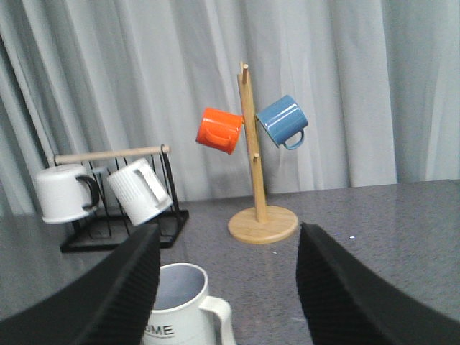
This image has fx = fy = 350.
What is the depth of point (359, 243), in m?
0.575
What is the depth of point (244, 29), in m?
0.731
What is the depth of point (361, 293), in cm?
7.0
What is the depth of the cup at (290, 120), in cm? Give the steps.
Real span: about 6.8 cm
Opposite edges: (269, 135), (303, 112)
Span in pixels = sqrt((303 - 269)^2 + (135 - 112)^2) = 41 px
Depth = focal length * real span / span in pixels = 350 * 6.8 / 41 = 58.0 cm
